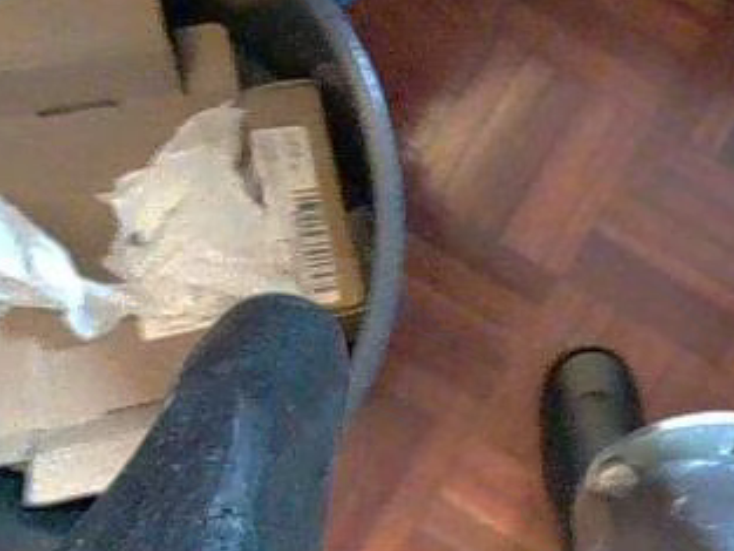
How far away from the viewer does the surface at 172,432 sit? About 73 millimetres from the camera.
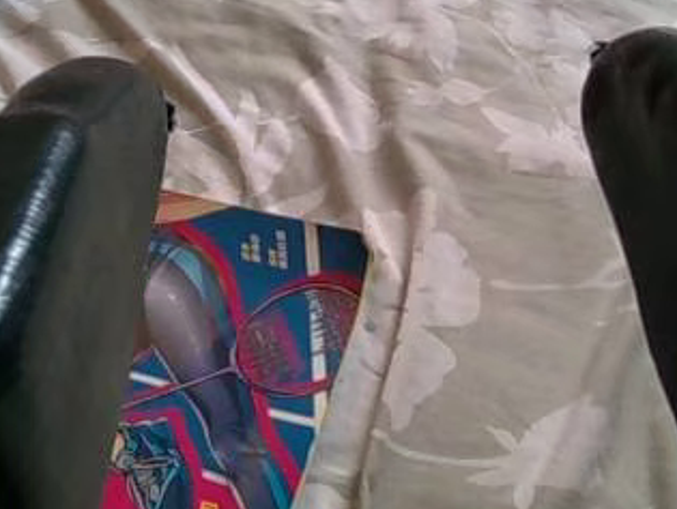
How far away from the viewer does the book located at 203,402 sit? About 303 millimetres from the camera.
